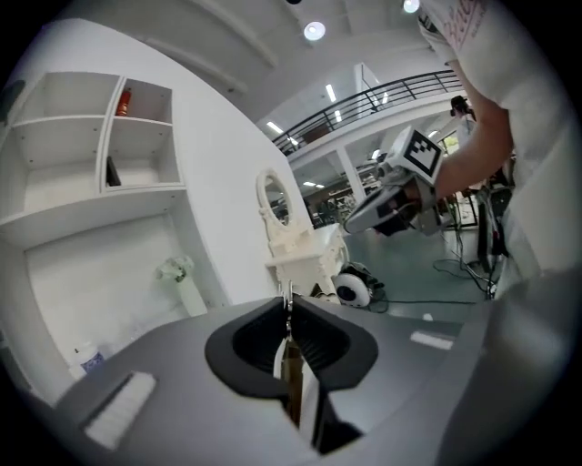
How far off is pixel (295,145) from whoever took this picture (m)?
Around 4.02 m.

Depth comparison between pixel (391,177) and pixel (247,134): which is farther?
It would be pixel (247,134).

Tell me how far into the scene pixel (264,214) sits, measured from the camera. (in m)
It's 1.19 m away.

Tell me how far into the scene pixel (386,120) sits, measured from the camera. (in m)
Its depth is about 2.60 m.

